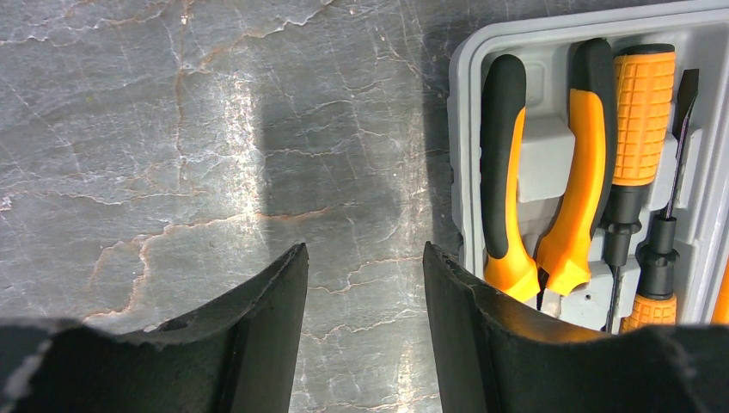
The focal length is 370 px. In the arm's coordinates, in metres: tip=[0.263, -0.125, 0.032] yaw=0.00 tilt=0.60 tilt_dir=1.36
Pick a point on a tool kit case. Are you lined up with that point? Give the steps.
Tool kit case: pixel (687, 25)
Where the gripper would land, going straight down: (358, 233)
Error right in the picture ≈ 0.121 m
Error up in the picture ≈ 0.086 m
Picture right, in the arm's axes = (cos(yaw), sin(yaw)) = (cos(0.00), sin(0.00)) = (1.000, 0.000)
Picture up, in the arm's axes = (-sin(yaw), cos(yaw)) = (0.000, 1.000)
Move = error right × picture right + error up × picture up = 0.121 × (1.000, 0.000) + 0.086 × (0.000, 1.000) = (0.121, 0.086) m
Target = tip + move = (0.263, -0.125) + (0.121, 0.086) = (0.384, -0.039) m
Distance to move = √(0.121² + 0.086²) = 0.148 m
Lined up (within 0.02 m)? 0.148 ≥ 0.02, so no
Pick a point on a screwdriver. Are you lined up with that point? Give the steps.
Screwdriver: pixel (644, 60)
Where the gripper would land, going straight down: (358, 233)
Error right in the picture ≈ 0.110 m
Error up in the picture ≈ 0.074 m
Picture right, in the arm's axes = (cos(yaw), sin(yaw)) = (cos(0.00), sin(0.00)) = (1.000, 0.000)
Picture up, in the arm's axes = (-sin(yaw), cos(yaw)) = (0.000, 1.000)
Move = error right × picture right + error up × picture up = 0.110 × (1.000, 0.000) + 0.074 × (0.000, 1.000) = (0.110, 0.074) m
Target = tip + move = (0.263, -0.125) + (0.110, 0.074) = (0.373, -0.051) m
Distance to move = √(0.110² + 0.074²) = 0.133 m
Lined up (within 0.02 m)? 0.133 ≥ 0.02, so no
